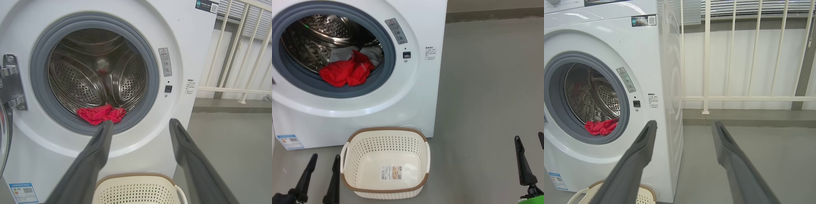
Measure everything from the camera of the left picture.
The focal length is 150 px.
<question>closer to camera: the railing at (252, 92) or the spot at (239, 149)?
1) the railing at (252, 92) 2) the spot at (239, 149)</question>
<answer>2) the spot at (239, 149)</answer>
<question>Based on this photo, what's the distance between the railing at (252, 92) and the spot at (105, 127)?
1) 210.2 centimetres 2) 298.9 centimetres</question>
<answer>1) 210.2 centimetres</answer>
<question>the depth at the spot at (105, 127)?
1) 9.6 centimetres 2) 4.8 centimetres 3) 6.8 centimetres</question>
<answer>1) 9.6 centimetres</answer>
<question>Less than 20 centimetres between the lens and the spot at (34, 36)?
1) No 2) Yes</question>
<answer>1) No</answer>
